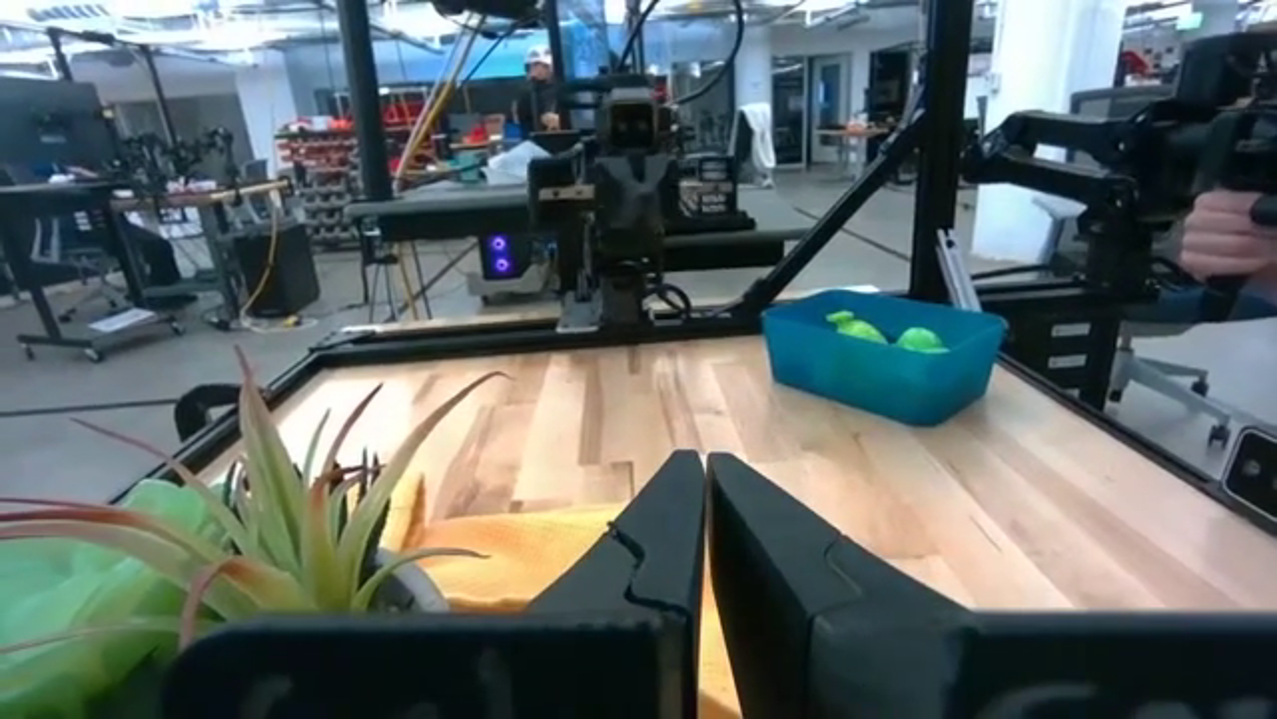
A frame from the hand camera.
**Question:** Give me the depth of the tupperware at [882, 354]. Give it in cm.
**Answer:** 55.6 cm.

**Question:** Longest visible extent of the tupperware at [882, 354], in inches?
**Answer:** 8.2 in.

